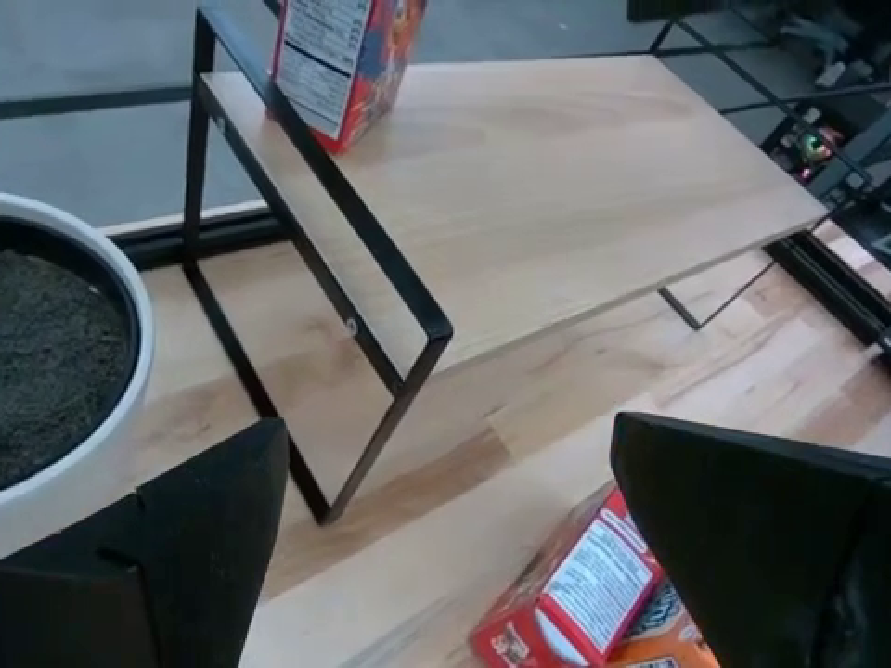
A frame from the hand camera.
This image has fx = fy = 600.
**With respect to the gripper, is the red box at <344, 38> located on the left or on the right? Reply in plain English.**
The side of the gripper that the red box at <344, 38> is on is the left.

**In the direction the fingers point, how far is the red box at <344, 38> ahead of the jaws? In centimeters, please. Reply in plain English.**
Depth-wise, along the approach, the red box at <344, 38> lies in front of the fingers by 19.0 cm.

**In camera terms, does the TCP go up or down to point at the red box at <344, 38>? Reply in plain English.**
The gripper, to aim squarely at the red box at <344, 38>, must move in the image up.

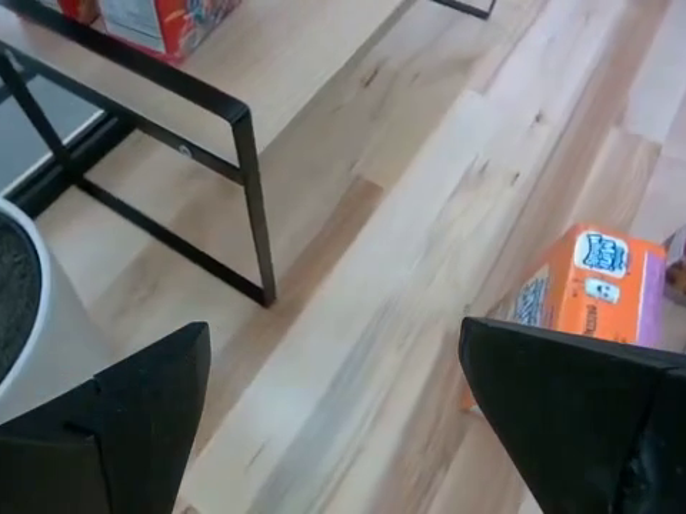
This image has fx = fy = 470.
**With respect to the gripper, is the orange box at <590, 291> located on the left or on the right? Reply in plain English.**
The side of the gripper that the orange box at <590, 291> is on is the right.

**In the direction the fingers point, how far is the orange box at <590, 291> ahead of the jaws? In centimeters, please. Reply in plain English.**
Depth-wise, along the approach, the orange box at <590, 291> lies in front of the fingers by 8.5 cm.

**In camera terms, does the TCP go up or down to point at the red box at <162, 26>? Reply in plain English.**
The gripper, to aim squarely at the red box at <162, 26>, must move in the image up.

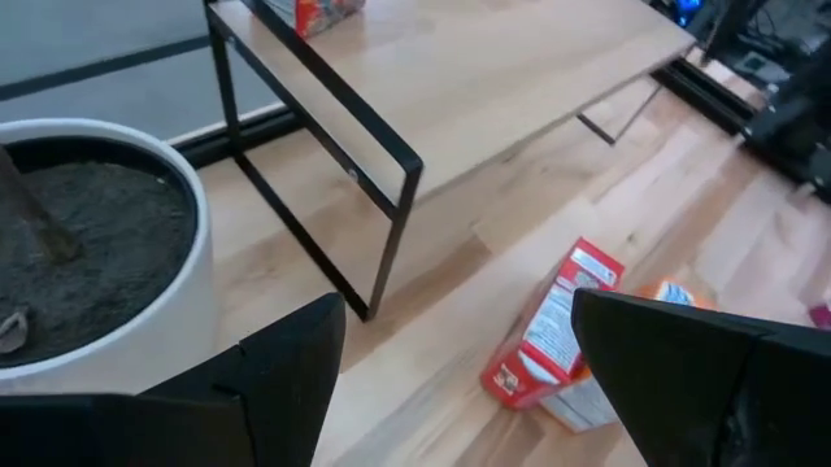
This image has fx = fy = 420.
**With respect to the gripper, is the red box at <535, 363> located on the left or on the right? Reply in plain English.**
The side of the gripper that the red box at <535, 363> is on is the right.

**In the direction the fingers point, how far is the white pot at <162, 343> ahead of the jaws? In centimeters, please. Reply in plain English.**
Depth-wise, along the approach, the white pot lies in front of the fingers by 7.0 cm.

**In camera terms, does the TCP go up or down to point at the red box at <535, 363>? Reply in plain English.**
The gripper, to aim squarely at the red box at <535, 363>, must move in the image down.

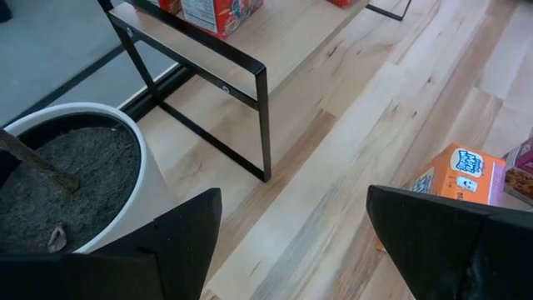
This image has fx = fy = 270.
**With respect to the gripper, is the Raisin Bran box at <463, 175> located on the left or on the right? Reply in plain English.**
The side of the gripper that the Raisin Bran box at <463, 175> is on is the right.

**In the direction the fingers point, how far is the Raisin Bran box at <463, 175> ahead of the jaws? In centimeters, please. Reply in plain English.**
Depth-wise, along the approach, the Raisin Bran box at <463, 175> lies in front of the fingers by 8.4 cm.

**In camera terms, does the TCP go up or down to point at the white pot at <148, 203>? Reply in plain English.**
The gripper, to aim squarely at the white pot at <148, 203>, must move in the image down.

